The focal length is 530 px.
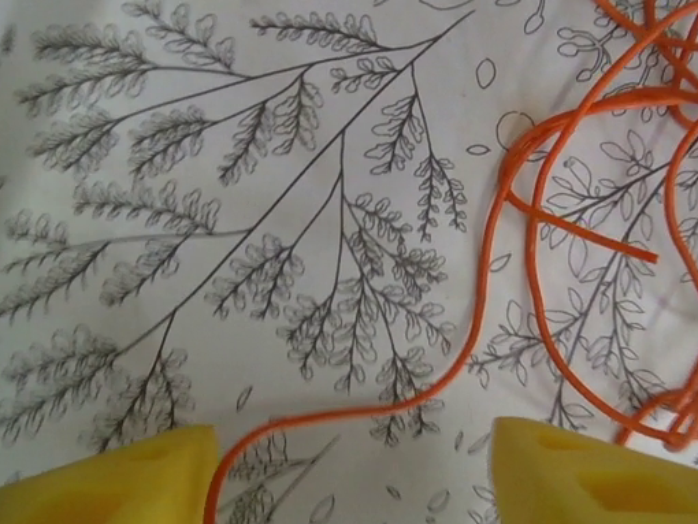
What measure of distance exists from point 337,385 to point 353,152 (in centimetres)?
4.6

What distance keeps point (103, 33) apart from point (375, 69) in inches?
2.08

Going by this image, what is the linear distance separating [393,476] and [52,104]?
97 mm

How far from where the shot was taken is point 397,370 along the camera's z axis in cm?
10.8

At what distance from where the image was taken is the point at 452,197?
0.110 m

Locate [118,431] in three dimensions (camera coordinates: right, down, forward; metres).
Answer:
(-0.043, 0.032, 0.099)

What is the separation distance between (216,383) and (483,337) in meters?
0.054

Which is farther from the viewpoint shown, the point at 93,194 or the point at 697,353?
the point at 697,353

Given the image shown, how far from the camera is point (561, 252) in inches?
4.48

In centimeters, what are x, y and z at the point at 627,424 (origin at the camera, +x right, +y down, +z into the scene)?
(5.9, 3.5, 11.4)

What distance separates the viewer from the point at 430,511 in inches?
4.27

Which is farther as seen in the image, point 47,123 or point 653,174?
point 653,174

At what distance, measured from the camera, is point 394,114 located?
108 millimetres

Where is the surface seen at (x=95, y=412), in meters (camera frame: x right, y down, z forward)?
(-0.047, 0.028, 0.098)

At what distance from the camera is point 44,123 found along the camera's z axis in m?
0.097

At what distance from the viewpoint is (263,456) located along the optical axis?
0.338 ft

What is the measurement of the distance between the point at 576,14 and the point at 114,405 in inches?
4.90

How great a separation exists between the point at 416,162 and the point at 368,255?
2.1 centimetres

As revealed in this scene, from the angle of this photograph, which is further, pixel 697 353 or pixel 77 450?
pixel 697 353

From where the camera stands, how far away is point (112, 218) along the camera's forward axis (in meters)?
0.099

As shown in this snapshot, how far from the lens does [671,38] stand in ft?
0.383
